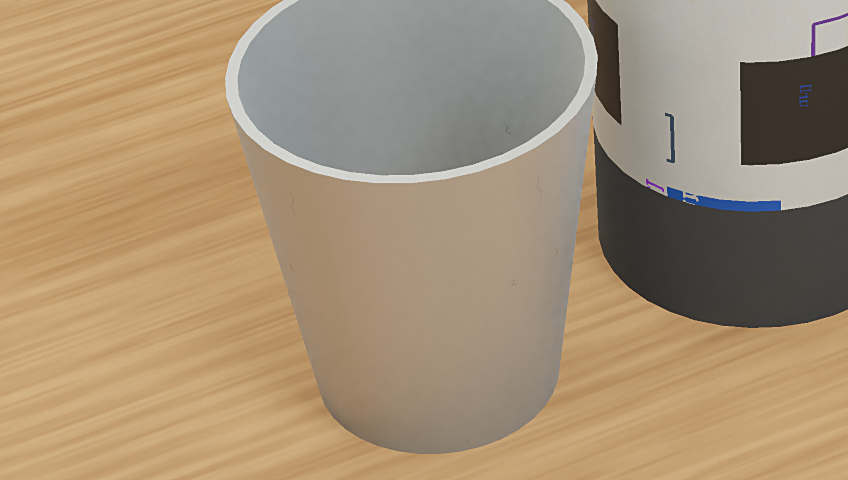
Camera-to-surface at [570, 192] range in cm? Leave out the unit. 77.4
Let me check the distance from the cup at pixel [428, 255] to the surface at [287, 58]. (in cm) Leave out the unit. 7.6
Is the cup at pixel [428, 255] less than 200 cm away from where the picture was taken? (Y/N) Y.
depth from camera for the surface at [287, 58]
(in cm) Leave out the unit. 80.2
